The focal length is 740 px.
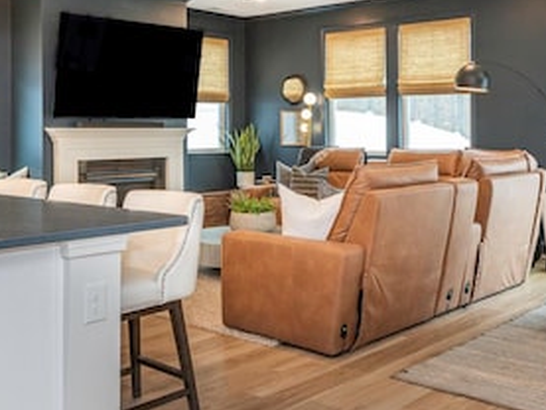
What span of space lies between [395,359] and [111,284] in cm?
183

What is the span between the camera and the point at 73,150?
7.20 meters

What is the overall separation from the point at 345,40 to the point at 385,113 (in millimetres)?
985

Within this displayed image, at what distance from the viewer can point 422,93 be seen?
24.8 ft

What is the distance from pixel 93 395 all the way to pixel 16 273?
1.54 feet

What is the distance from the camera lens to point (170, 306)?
3.00 meters

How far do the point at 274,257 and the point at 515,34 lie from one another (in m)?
3.99

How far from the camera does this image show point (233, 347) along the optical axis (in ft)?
13.5

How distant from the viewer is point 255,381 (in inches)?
141

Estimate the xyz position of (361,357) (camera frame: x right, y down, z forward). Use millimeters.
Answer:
(471, 790, 3856)

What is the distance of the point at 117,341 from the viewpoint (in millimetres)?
2505

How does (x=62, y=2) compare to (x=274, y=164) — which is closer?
(x=62, y=2)

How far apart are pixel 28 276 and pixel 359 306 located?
1981 mm

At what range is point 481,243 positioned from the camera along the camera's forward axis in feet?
15.9

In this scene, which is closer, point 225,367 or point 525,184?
point 225,367

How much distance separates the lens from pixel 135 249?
10.5ft

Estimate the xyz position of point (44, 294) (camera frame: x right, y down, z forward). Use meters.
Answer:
(-0.67, 0.26, 2.36)

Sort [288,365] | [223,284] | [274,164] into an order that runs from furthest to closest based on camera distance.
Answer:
[274,164] → [223,284] → [288,365]

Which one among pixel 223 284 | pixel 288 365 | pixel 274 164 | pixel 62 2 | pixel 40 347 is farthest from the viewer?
pixel 274 164

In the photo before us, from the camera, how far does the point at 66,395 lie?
2396mm

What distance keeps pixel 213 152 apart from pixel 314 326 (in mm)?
5526

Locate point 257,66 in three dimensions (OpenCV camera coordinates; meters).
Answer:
(-0.17, -1.75, 9.32)

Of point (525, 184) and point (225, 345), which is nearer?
point (225, 345)
